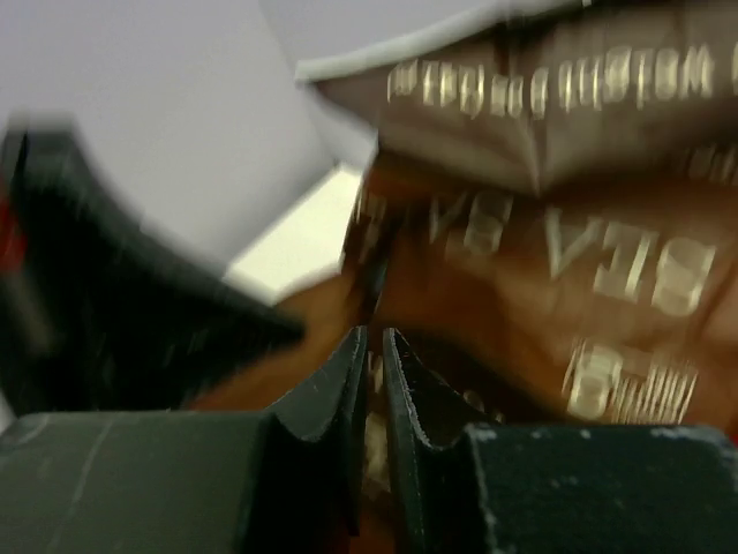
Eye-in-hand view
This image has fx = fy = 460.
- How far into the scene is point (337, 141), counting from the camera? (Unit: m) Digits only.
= 0.653
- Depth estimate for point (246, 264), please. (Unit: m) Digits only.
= 0.613
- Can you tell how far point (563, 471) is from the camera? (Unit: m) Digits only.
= 0.031
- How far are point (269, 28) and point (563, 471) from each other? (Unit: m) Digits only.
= 0.629
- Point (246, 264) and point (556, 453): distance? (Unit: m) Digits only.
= 0.613
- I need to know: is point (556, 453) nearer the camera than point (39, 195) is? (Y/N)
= Y
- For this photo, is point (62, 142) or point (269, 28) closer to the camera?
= point (62, 142)
